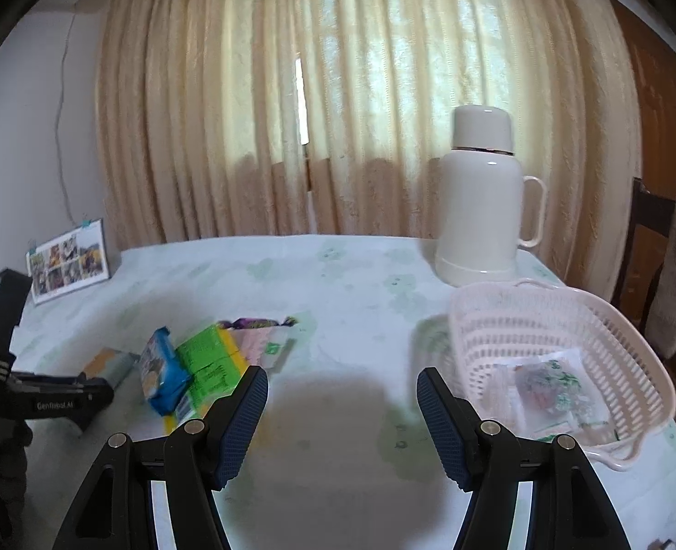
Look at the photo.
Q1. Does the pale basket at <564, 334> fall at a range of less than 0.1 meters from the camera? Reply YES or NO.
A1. NO

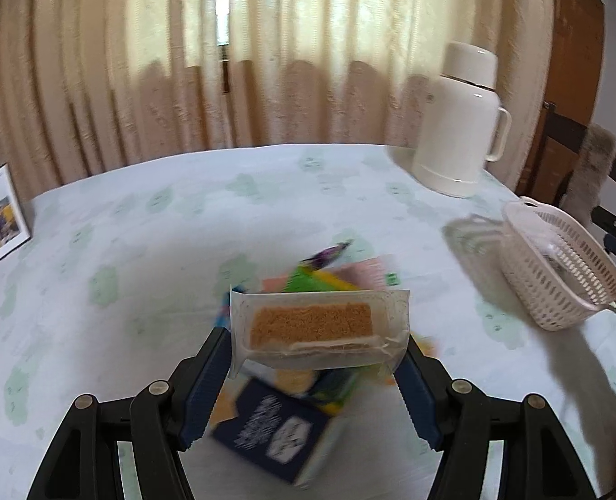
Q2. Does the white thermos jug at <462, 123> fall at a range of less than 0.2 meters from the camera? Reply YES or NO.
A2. NO

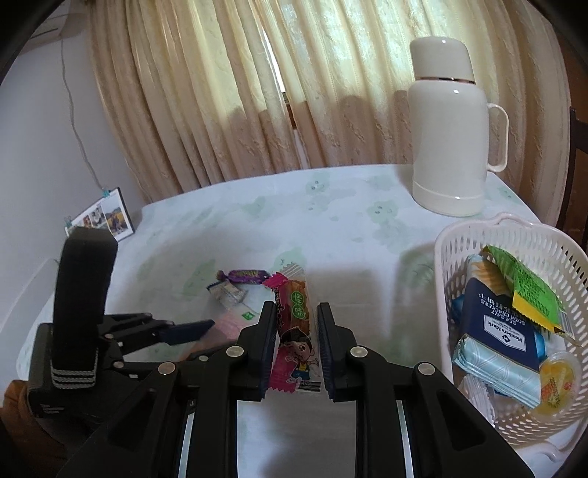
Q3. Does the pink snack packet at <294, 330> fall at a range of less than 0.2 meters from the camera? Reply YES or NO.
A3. YES

